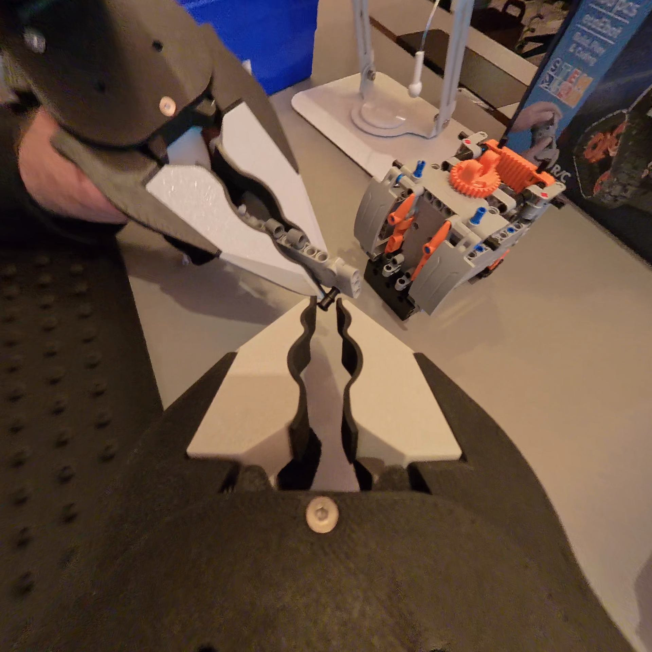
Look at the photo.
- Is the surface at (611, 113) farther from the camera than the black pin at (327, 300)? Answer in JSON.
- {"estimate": true}
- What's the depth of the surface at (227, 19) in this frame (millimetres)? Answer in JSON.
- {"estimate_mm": 287}
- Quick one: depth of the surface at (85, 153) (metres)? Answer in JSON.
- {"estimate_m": 0.112}
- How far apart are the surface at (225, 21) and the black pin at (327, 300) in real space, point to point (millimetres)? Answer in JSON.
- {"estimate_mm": 348}
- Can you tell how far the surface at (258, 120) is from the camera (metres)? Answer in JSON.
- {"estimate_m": 0.138}
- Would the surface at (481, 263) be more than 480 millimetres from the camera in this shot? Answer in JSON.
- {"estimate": false}
